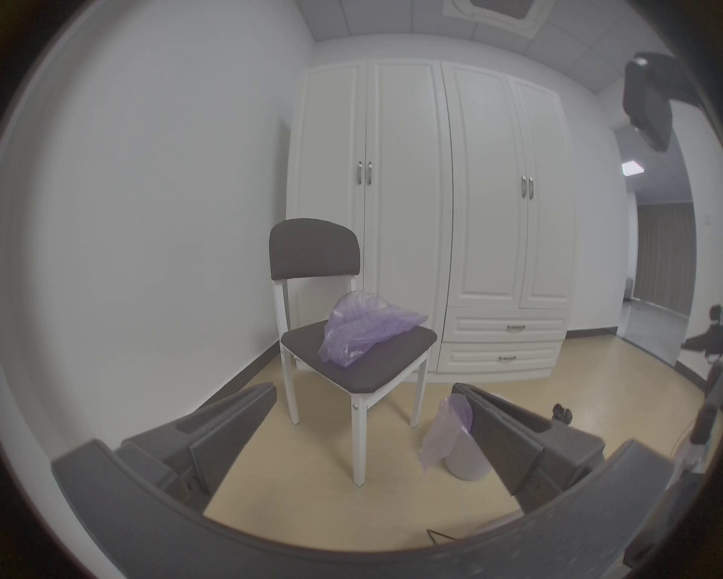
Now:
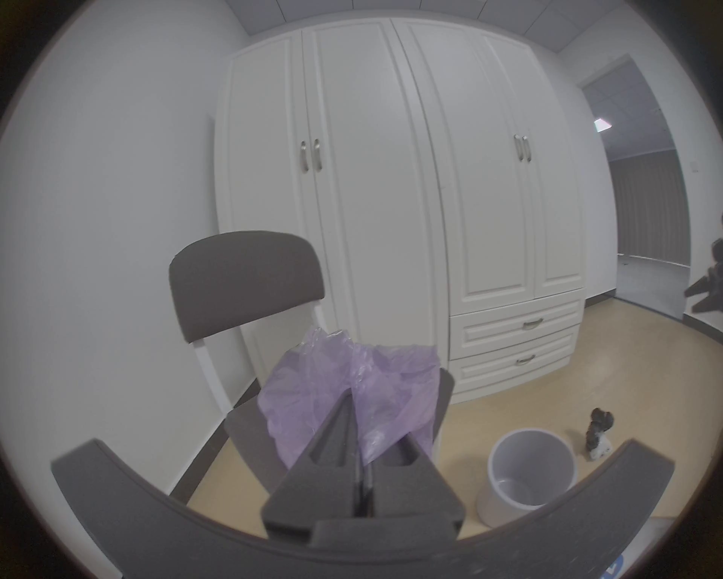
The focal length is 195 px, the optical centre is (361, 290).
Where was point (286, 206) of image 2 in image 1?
[341, 205]
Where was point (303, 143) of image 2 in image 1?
[360, 162]
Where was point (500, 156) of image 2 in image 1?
[506, 191]
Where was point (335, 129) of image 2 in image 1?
[385, 155]
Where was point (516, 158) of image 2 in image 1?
[520, 195]
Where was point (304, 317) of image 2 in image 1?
[341, 286]
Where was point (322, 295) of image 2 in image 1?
[358, 272]
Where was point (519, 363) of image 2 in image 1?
[501, 360]
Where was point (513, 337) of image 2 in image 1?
[497, 335]
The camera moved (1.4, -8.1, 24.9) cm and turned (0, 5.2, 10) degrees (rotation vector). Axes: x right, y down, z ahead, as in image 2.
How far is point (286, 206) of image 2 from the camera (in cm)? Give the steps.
Same point in image 1: (341, 205)
Lens distortion: too large to triangulate
Depth by eye ≈ 59.2 cm
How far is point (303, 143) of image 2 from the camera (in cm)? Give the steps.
Same point in image 1: (360, 162)
Lens distortion: too large to triangulate
Depth by eye ≈ 53.8 cm
